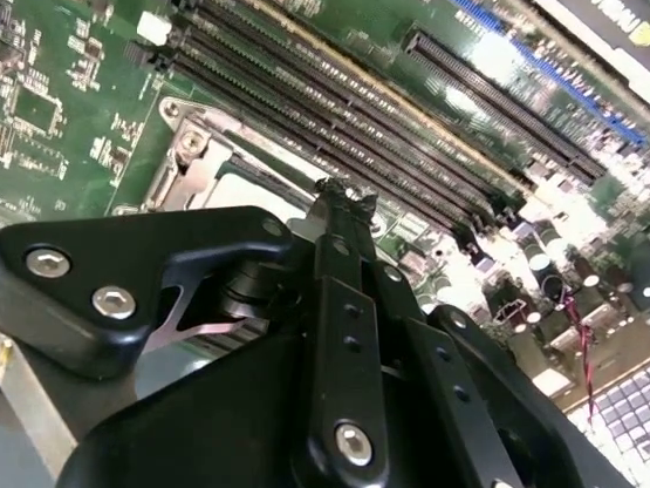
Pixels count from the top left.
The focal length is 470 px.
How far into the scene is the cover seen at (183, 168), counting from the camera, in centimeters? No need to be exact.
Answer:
18 centimeters
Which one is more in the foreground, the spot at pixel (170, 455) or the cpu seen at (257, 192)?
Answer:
the spot at pixel (170, 455)
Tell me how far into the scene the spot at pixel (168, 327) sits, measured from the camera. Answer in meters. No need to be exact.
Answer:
0.09 meters
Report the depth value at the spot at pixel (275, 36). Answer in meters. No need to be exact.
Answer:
0.15 meters
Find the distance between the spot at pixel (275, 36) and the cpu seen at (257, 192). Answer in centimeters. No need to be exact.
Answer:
6 centimeters
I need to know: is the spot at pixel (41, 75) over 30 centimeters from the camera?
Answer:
no
